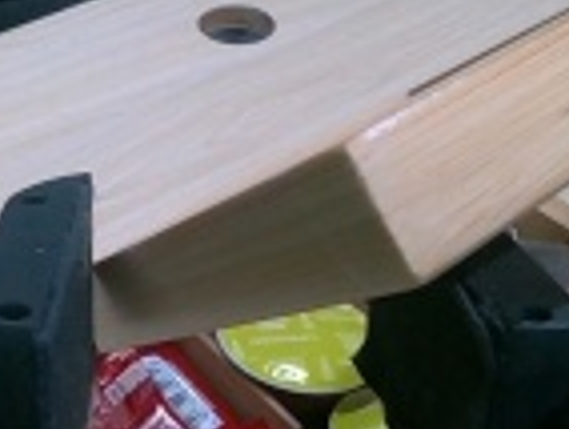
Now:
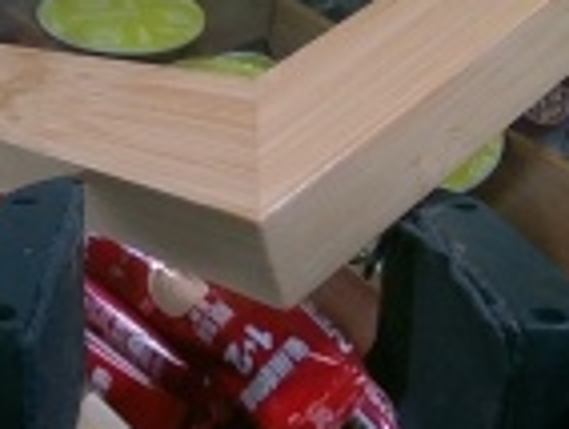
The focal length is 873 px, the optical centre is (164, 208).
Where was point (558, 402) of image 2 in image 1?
on the gripper
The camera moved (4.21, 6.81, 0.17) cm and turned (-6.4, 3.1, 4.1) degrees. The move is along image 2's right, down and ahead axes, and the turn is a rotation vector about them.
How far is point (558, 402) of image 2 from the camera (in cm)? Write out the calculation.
Match in image 1: it moves with the camera, so can't triangulate
Depth ≈ 7.1 cm
